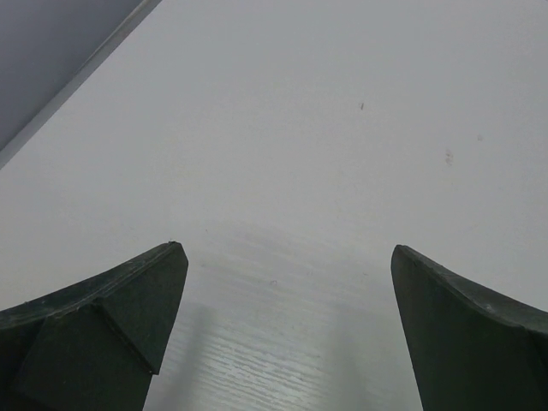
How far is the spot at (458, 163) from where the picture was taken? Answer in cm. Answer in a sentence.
From the lens, the spot at (458, 163) is about 25.5 cm away.
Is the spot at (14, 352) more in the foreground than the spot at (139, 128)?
Yes.
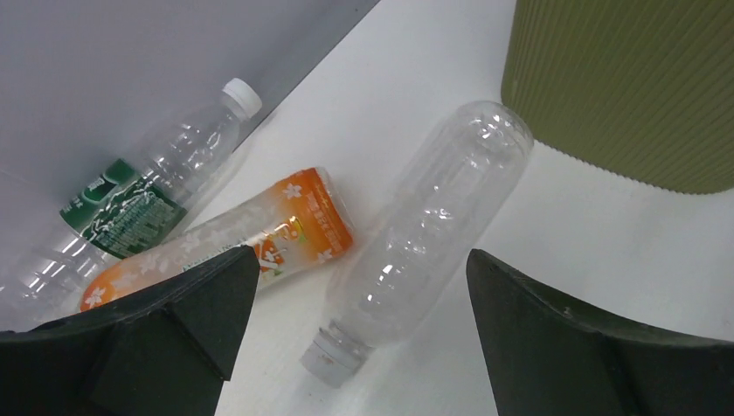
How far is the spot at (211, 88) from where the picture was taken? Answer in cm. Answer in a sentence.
From the lens, the spot at (211, 88) is about 32.3 cm away.
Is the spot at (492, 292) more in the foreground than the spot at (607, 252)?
Yes.
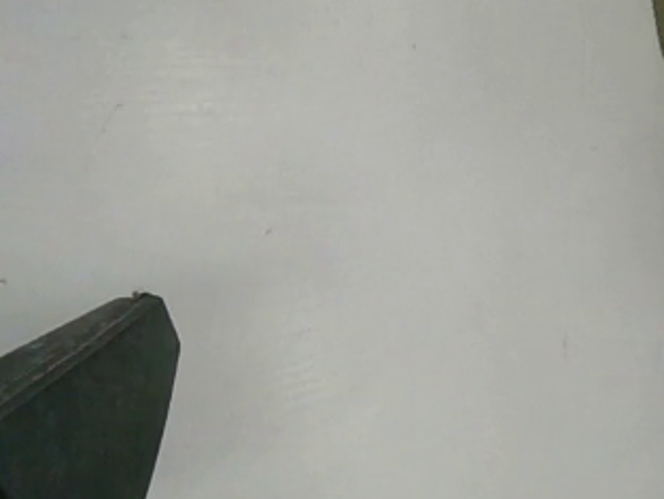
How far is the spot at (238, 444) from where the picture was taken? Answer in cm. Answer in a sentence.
From the lens, the spot at (238, 444) is about 38.7 cm away.
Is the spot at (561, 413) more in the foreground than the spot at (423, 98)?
No.
